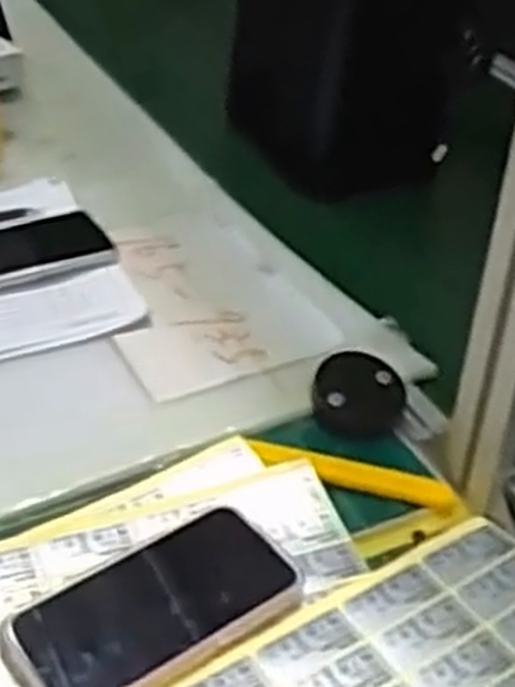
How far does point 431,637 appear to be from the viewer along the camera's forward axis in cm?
57.0

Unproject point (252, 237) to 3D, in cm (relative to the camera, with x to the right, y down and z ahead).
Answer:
(-0.4, -8.7, 88.4)

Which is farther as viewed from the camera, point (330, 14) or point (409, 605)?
point (330, 14)

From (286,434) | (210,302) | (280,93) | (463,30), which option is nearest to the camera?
(286,434)

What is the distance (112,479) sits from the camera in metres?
0.646

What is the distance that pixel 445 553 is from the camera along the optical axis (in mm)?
616

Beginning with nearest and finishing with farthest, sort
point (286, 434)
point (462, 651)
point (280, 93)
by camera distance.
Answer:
point (462, 651) → point (286, 434) → point (280, 93)

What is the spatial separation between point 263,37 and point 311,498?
0.680m

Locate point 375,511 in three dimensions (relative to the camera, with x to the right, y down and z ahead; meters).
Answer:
(0.069, 0.097, 0.646)

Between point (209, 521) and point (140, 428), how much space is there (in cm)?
8.4

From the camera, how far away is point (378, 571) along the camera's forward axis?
60.5 cm

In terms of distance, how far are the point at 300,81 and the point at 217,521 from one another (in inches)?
27.79

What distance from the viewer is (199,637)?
21.83 inches

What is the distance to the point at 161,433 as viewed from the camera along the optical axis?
674 millimetres

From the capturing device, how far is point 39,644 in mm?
551

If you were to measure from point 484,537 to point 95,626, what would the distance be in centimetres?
22.3

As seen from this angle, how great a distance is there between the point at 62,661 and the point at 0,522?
0.105m

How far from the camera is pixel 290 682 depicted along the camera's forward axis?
0.548m

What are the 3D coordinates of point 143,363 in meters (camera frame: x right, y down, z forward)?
(-0.075, 0.013, 0.720)

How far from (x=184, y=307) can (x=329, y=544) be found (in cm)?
23.2

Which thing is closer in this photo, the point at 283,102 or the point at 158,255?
the point at 158,255

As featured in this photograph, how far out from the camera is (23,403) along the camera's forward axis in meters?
0.692
